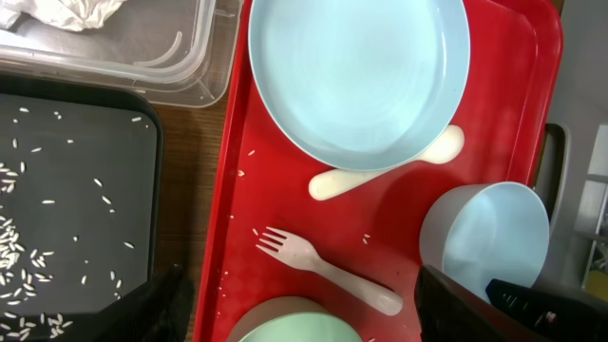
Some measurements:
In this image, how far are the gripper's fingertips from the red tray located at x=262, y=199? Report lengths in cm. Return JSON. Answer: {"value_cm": 15.2}
